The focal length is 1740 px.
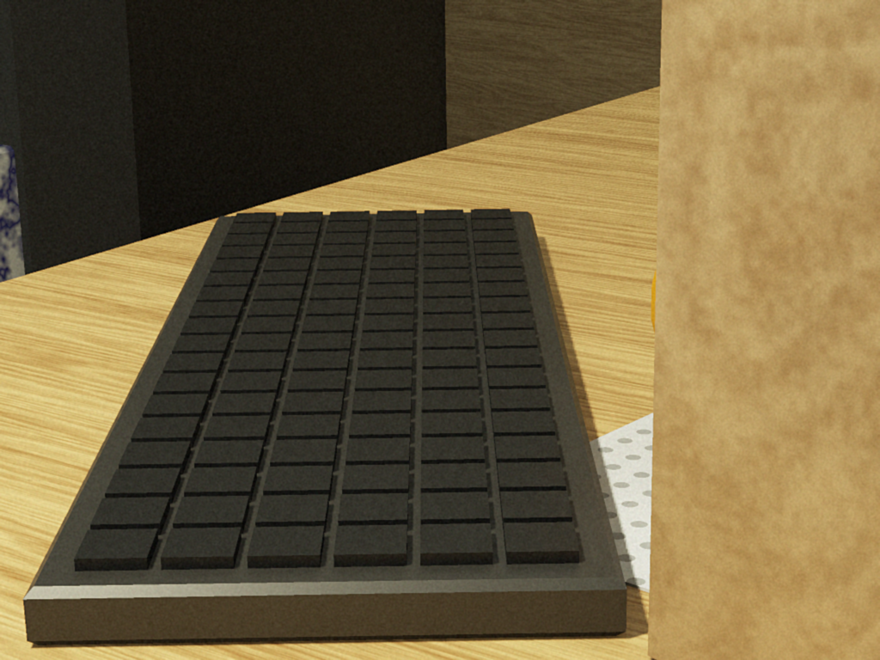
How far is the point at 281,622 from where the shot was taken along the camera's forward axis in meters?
0.376

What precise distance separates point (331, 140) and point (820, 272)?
13.253ft

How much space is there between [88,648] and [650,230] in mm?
412

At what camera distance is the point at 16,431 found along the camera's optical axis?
510mm

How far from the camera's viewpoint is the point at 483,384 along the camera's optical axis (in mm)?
501

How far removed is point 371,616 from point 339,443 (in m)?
0.088

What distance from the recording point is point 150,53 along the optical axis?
154.88 inches

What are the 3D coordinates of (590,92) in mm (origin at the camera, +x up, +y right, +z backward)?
(563, 357, -4115)

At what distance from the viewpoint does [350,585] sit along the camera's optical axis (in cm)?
37.5

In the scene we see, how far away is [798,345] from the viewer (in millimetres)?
323

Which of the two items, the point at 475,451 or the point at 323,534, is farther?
the point at 475,451

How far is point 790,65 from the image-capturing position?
312 mm

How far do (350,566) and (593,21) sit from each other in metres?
3.780

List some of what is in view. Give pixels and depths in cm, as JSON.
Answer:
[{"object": "keyboard", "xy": [344, 449], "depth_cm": 45.2}]

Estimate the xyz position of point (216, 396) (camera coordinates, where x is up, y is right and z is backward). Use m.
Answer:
(-0.019, -0.064, -0.495)

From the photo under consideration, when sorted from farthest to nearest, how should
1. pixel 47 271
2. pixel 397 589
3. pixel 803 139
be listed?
pixel 47 271, pixel 397 589, pixel 803 139

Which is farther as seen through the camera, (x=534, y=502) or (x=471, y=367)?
(x=471, y=367)

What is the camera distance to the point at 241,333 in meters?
0.545
